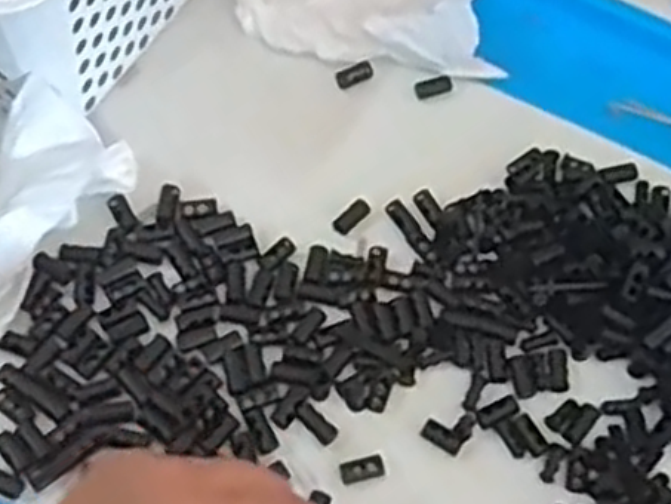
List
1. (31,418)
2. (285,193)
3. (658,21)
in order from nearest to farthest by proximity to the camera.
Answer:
(31,418) → (285,193) → (658,21)

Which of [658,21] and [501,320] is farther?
[658,21]

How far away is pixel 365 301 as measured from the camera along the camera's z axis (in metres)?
0.46

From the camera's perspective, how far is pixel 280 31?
0.54 metres

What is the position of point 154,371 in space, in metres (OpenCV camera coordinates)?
(-0.077, 0.051, 0.443)

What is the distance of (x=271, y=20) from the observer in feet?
1.76

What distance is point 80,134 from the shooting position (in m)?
0.46

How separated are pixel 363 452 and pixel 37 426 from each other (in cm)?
13.8

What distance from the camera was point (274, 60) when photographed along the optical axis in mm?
534

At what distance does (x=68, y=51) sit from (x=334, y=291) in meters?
0.16

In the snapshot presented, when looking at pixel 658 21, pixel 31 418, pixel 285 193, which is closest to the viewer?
pixel 31 418

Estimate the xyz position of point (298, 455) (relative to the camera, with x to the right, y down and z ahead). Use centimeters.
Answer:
(-1.5, 8.5, 43.0)

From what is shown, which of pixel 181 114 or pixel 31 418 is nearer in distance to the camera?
pixel 31 418

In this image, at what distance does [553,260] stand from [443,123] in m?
0.10

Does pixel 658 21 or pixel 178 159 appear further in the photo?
pixel 658 21

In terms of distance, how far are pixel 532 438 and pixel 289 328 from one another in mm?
115

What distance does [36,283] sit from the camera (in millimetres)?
462

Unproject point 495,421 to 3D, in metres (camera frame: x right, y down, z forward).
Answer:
(0.068, 0.072, 0.438)

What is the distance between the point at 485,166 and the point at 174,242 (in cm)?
15.4

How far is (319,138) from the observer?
1.667 ft

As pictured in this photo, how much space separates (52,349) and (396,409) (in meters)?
0.15

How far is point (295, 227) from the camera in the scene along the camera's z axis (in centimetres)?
48.0

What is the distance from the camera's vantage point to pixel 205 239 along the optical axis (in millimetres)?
476
